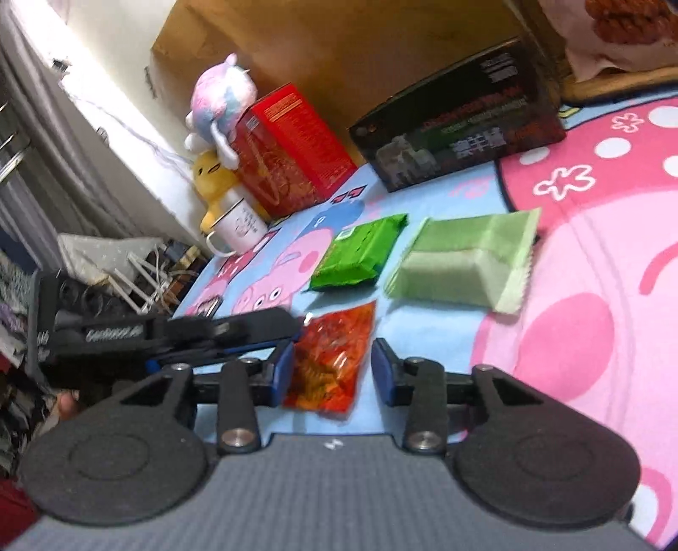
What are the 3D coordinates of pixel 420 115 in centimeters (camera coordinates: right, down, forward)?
(7.9, -13.7, 24.7)

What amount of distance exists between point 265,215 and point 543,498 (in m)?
0.682

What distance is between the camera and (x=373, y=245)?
229 millimetres

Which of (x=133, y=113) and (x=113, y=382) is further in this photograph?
(x=133, y=113)

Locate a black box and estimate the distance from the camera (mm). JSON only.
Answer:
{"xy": [458, 140], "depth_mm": 242}

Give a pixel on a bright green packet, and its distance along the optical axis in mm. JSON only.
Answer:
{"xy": [360, 254], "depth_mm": 225}

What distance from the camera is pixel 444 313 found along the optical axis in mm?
156

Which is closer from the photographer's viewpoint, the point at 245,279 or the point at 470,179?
the point at 470,179

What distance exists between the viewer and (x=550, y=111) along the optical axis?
0.173 meters

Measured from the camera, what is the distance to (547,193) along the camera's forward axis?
15.7 cm

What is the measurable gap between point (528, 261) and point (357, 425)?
113 millimetres

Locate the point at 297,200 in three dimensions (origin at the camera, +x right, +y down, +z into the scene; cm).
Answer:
(-6.0, -12.6, 55.5)

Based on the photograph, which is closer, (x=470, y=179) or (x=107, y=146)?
(x=470, y=179)

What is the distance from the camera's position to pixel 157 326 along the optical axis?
131 mm

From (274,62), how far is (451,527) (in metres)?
0.630

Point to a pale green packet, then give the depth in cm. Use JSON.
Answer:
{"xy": [466, 263], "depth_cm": 13.9}

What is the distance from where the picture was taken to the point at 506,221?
14.2cm

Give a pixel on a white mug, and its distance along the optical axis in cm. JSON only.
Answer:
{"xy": [240, 225], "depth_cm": 58.5}

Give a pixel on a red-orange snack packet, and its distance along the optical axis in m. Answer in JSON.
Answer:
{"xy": [331, 360], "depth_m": 0.175}

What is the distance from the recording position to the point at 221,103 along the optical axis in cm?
46.8

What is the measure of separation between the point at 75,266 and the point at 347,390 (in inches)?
36.65

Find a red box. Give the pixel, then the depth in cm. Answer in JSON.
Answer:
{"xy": [293, 148], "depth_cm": 47.3}

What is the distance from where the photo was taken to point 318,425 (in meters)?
0.156
